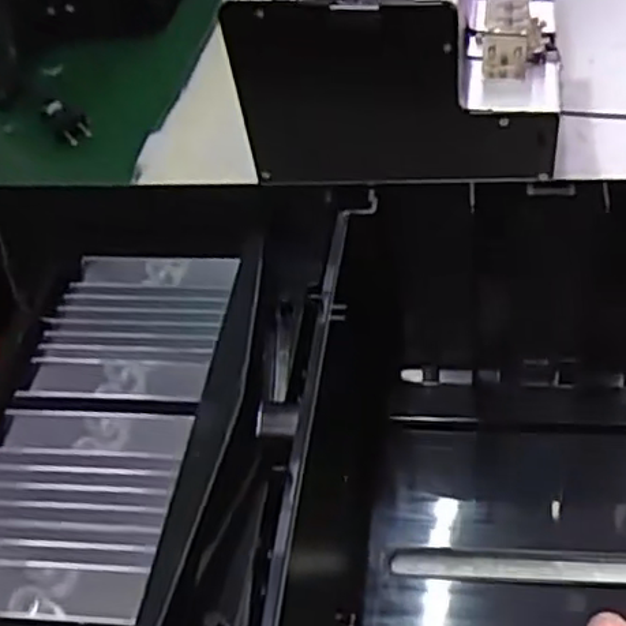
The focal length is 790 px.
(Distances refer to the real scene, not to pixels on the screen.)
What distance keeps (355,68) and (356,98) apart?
0.02 meters

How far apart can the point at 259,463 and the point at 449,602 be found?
104 millimetres

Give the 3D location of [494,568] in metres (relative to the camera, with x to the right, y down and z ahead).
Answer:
(0.076, 0.106, 0.331)

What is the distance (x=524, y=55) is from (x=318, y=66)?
4.70 inches

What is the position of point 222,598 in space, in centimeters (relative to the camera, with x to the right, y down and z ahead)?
(-2.8, 9.0, 26.0)

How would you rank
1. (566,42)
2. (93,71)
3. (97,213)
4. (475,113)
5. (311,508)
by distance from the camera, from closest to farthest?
(97,213), (311,508), (475,113), (566,42), (93,71)

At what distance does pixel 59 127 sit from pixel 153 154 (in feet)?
0.32

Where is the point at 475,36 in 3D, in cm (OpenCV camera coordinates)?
(9.9, -17.0, 47.0)

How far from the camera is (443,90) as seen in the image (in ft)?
1.36

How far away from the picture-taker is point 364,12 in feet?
1.28

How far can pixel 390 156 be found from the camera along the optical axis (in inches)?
17.95

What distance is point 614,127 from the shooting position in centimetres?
51.2

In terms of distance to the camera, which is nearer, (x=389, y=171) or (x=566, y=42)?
(x=389, y=171)

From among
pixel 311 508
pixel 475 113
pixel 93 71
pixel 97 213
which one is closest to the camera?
pixel 97 213

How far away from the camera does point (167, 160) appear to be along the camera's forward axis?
1.854ft

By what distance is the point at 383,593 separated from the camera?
0.33 metres

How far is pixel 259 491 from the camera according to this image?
0.920 ft

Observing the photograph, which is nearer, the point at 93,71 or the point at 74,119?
the point at 74,119

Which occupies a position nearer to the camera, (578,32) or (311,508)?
(311,508)

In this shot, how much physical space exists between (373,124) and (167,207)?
0.538 feet

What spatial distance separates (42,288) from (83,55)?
0.43 metres

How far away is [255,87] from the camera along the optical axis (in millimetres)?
437

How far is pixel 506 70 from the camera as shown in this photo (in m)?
0.44
